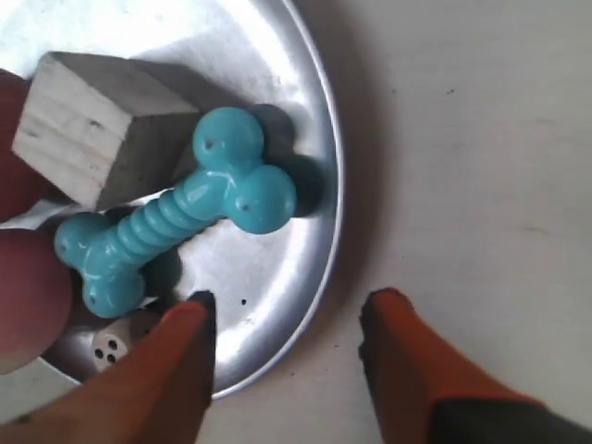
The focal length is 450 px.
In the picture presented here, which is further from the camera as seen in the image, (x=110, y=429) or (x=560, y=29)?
(x=560, y=29)

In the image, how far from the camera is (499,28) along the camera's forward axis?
17.2 cm

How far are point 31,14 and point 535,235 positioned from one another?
10.85 inches

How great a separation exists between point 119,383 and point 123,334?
0.591ft

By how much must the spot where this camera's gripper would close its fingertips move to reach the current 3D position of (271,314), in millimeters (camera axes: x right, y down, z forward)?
(-11, 24, 110)

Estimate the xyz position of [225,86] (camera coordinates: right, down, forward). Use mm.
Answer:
(-33, -55, 217)

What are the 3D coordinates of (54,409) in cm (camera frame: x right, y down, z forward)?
(-3.4, 3.0, 6.6)

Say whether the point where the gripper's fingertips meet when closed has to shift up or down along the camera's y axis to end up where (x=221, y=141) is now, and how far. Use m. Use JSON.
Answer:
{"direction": "up", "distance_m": 0.058}

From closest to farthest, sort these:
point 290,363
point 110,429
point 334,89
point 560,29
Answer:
point 110,429 < point 560,29 < point 334,89 < point 290,363

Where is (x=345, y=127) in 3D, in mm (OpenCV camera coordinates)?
(22, -33, 201)

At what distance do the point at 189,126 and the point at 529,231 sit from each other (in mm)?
158

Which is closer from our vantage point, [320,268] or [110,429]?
[110,429]

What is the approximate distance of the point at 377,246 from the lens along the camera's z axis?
0.677 ft

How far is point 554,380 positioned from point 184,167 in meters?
0.193

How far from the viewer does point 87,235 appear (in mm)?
239

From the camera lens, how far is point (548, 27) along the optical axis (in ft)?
0.545

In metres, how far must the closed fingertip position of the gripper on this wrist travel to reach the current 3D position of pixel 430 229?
0.098

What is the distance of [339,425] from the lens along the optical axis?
235mm

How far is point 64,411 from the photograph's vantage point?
0.213 ft

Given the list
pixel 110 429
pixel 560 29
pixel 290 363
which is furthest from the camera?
pixel 290 363

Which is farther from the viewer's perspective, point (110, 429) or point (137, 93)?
point (137, 93)

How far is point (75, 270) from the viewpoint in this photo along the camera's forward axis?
10.77 inches

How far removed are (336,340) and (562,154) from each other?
12.9 cm

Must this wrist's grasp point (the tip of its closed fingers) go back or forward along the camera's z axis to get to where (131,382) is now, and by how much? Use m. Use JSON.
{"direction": "back", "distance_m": 0.046}

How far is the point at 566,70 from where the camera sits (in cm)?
16.7

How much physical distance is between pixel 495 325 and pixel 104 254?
0.612ft

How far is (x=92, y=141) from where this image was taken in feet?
0.631
